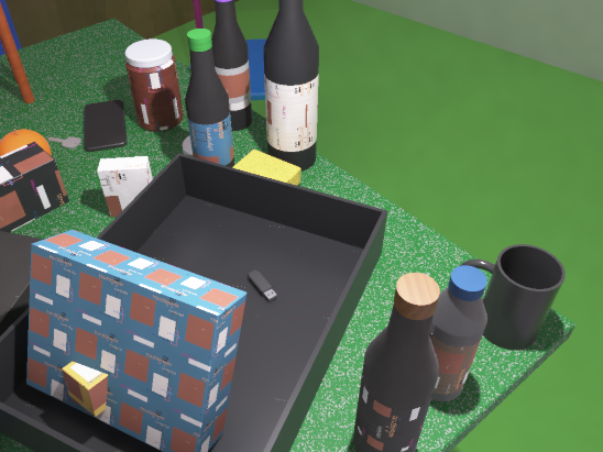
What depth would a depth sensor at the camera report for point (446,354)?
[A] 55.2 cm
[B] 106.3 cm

[A] 55.2 cm

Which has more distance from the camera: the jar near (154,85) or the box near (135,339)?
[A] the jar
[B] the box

[A] the jar

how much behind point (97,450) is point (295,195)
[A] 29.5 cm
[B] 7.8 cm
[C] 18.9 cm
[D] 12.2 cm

[C] 18.9 cm

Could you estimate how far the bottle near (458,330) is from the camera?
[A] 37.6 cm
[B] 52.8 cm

[B] 52.8 cm

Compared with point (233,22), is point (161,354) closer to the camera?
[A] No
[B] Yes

[B] Yes

